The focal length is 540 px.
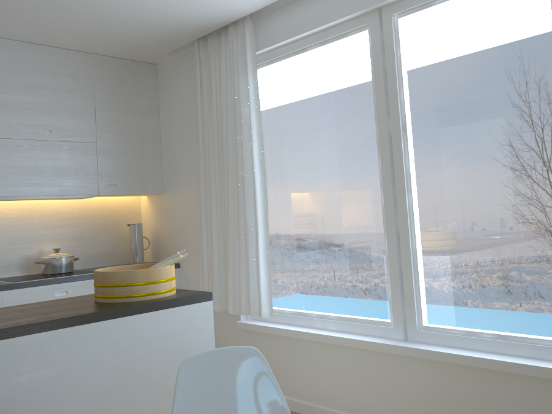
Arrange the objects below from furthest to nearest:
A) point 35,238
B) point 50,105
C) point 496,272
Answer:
1. point 35,238
2. point 50,105
3. point 496,272

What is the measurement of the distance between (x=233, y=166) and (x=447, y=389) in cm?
201

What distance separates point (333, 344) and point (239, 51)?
2.10 meters

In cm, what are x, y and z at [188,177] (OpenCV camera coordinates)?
(-72, -24, 446)

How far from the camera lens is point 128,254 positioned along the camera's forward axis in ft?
16.1

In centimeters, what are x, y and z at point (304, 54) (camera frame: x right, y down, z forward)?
(19, -103, 362)

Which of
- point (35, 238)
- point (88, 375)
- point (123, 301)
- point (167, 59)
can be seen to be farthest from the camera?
point (167, 59)

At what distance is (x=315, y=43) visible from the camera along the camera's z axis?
3.51 metres

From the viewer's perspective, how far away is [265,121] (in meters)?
3.92

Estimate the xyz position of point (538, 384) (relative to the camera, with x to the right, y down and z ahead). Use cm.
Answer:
(120, 81, 253)

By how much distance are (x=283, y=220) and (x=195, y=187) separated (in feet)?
3.10

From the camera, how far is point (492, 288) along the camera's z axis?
2.76m

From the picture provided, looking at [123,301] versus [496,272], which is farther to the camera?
[496,272]

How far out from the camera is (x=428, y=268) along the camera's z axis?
3.02 meters

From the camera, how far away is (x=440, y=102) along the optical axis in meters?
2.92

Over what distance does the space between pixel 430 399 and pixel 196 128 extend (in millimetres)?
2633

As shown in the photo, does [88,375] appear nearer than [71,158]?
Yes

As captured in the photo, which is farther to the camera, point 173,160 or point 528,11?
point 173,160

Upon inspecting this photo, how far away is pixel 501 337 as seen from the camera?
107 inches

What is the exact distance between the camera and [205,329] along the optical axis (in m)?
2.54

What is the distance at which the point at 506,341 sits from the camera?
8.83 ft

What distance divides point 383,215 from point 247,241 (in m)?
1.04

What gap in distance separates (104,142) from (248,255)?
1.60m
